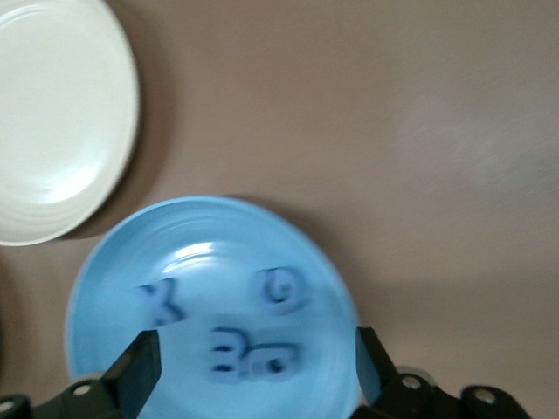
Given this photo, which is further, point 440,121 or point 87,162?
point 87,162

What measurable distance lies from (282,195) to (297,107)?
0.059m

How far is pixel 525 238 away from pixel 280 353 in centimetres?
16.6

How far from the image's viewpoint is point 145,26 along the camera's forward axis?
24.6 centimetres

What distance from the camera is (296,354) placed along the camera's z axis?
0.222m

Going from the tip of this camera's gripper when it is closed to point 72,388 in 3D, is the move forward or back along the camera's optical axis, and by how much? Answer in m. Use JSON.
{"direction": "back", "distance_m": 0.061}

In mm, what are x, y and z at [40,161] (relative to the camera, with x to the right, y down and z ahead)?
(-189, -39, 263)

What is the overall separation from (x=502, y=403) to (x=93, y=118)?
0.287 meters

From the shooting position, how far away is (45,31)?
0.260 meters

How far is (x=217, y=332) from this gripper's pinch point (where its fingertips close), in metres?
0.077

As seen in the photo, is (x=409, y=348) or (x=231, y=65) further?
(x=231, y=65)

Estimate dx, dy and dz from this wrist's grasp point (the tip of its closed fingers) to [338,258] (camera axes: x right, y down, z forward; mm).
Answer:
(48, -28, 58)

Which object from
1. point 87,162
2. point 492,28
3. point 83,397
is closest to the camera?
point 83,397

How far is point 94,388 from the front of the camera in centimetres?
10.3

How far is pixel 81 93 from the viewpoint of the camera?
255mm

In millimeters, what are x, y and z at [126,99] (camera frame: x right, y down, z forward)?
(-114, -82, 247)

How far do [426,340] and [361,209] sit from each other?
0.302 ft

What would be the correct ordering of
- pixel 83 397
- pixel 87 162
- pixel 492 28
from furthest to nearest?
pixel 87 162
pixel 492 28
pixel 83 397

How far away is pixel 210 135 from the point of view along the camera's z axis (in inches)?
9.37

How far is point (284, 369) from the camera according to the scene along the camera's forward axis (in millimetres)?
223

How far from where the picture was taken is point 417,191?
211 millimetres

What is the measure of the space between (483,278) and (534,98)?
0.111 m

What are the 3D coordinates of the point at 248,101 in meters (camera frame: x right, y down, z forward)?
(-0.023, -0.075, 0.232)

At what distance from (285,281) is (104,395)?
133mm

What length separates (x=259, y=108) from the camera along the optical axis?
0.756 feet

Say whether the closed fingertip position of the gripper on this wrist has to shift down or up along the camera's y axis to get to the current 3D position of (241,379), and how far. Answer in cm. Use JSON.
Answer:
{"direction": "down", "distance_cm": 5.5}
